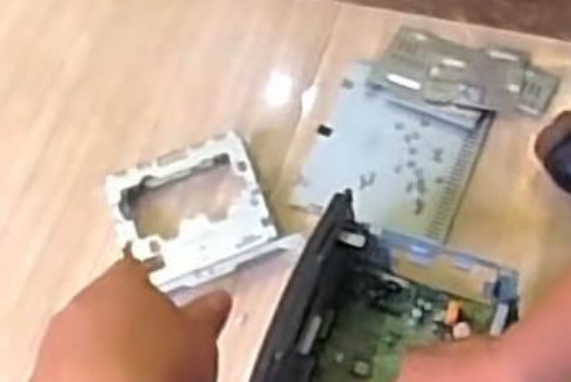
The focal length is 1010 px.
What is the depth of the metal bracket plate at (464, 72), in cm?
102.5
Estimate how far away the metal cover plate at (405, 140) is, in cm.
99.7
